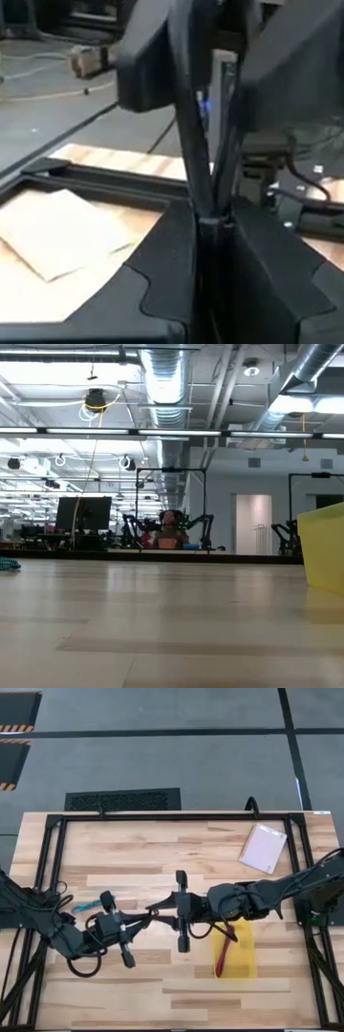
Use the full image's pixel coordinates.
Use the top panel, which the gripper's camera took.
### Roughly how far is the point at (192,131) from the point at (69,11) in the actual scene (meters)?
Looks like 0.114 m.

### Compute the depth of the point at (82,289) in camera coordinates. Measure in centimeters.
The camera is 56.9 cm from the point at (82,289).

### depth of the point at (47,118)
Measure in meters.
It's roughly 3.747 m from the lens.

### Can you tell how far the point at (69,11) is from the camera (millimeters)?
It's 190 mm away.

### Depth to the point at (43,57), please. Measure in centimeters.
551.3 cm, roughly.

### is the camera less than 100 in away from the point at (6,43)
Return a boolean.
false

